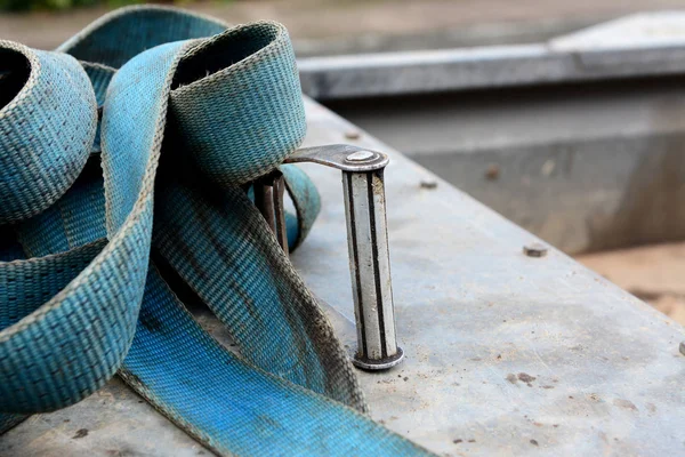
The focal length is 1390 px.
The distance from the camera to the metal buckle at [357, 242] comes out to 62.7 centimetres.
